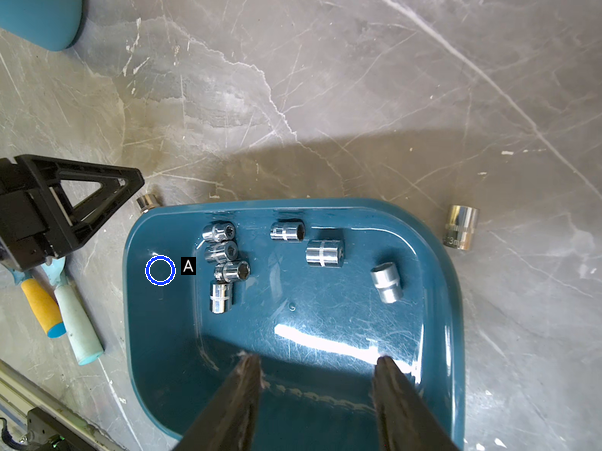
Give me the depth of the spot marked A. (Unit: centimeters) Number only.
23.3
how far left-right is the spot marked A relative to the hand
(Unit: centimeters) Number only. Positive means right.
-13.6
